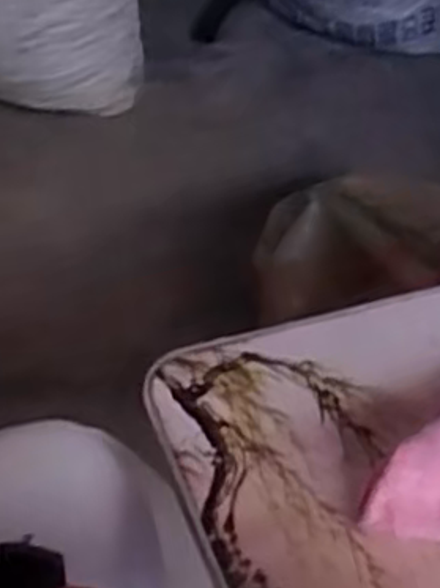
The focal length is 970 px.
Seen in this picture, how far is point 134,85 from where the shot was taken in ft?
4.89

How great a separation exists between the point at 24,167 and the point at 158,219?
0.21 meters

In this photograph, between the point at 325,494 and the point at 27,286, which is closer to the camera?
the point at 325,494

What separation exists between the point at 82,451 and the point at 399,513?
15.1 centimetres

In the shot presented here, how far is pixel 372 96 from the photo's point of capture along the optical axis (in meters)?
1.57

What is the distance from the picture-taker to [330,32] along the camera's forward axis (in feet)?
5.45

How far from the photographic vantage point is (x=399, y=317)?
0.53 meters

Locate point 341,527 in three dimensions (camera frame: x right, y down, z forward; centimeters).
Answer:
(5.3, 10.1, 43.1)

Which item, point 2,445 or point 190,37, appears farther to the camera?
point 190,37

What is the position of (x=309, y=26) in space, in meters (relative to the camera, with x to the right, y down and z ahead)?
(0.158, -0.471, 1.674)

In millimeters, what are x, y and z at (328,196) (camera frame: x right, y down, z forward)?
(123, -111, 1088)

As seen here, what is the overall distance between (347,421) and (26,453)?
0.15 m

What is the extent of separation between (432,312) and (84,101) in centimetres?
103.4

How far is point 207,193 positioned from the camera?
1.39 metres

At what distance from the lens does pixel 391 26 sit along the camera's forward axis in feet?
5.41

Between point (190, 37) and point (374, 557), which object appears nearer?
point (374, 557)

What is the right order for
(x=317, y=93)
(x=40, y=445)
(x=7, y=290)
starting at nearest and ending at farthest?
1. (x=40, y=445)
2. (x=7, y=290)
3. (x=317, y=93)

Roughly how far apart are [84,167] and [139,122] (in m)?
0.15

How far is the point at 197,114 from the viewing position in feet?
5.00

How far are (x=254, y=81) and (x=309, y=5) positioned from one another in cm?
23.7

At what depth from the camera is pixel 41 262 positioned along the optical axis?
1254 millimetres

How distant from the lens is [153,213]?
1.34 metres

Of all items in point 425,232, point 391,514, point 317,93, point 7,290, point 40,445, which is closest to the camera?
point 391,514
